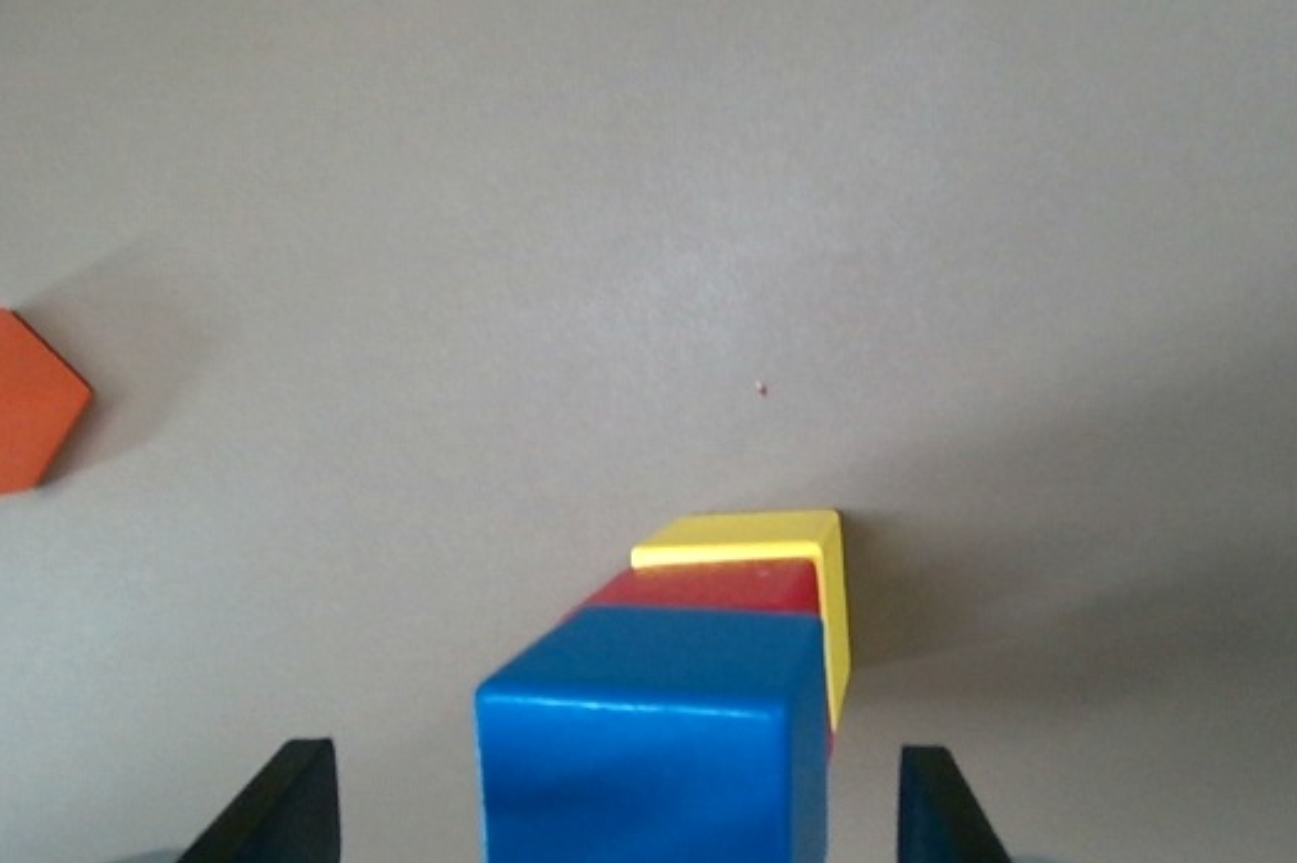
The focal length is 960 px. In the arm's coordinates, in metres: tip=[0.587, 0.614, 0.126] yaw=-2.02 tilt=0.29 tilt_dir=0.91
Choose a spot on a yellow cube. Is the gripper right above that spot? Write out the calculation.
Yellow cube: pixel (748, 543)
Going straight down, the gripper lands at: (628, 770)
Offset right in the image ≈ 0.001 m
Offset up in the image ≈ 0.024 m
Image right, in the arm's axes = (cos(yaw), sin(yaw)) = (cos(-2.02), sin(-2.02)) = (-0.434, -0.901)
Image up, in the arm's axes = (-sin(yaw), cos(yaw)) = (0.901, -0.434)
Move = offset right × image right + offset up × image up = 0.001 × (-0.434, -0.901) + 0.024 × (0.901, -0.434) = (0.021, -0.011) m
New position = tip + move = (0.587, 0.614) + (0.021, -0.011) = (0.608, 0.603) m
Distance to move = √(0.021² + (-0.011)²) = 0.024 m
Lined up (within 0.02 m)? 0.024 ≥ 0.02, so no
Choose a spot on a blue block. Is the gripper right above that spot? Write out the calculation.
Blue block: pixel (657, 827)
Going straight down, the gripper lands at: (628, 770)
Offset right in the image ≈ 0.009 m
Offset up in the image ≈ -0.002 m
Image right, in the arm's axes = (cos(yaw), sin(yaw)) = (cos(-2.02), sin(-2.02)) = (-0.434, -0.901)
Image up, in the arm's axes = (-sin(yaw), cos(yaw)) = (0.901, -0.434)
Move = offset right × image right + offset up × image up = 0.009 × (-0.434, -0.901) + (-0.002) × (0.901, -0.434) = (-0.006, -0.007) m
New position = tip + move = (0.587, 0.614) + (-0.006, -0.007) = (0.581, 0.607) m
Distance to move = √((-0.006)² + (-0.007)²) = 0.009 m
Lined up (within 0.02 m)? 0.009 < 0.02, so yes
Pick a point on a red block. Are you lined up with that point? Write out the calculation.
Red block: pixel (711, 590)
Going straight down, the gripper lands at: (628, 770)
Offset right in the image ≈ 0.000 m
Offset up in the image ≈ 0.019 m
Image right, in the arm's axes = (cos(yaw), sin(yaw)) = (cos(-2.02), sin(-2.02)) = (-0.434, -0.901)
Image up, in the arm's axes = (-sin(yaw), cos(yaw)) = (0.901, -0.434)
Move = offset right × image right + offset up × image up = 0.000 × (-0.434, -0.901) + 0.019 × (0.901, -0.434) = (0.017, -0.008) m
New position = tip + move = (0.587, 0.614) + (0.017, -0.008) = (0.604, 0.606) m
Distance to move = √(0.017² + (-0.008)²) = 0.019 m
Lined up (within 0.02 m)? 0.019 < 0.02, so yes
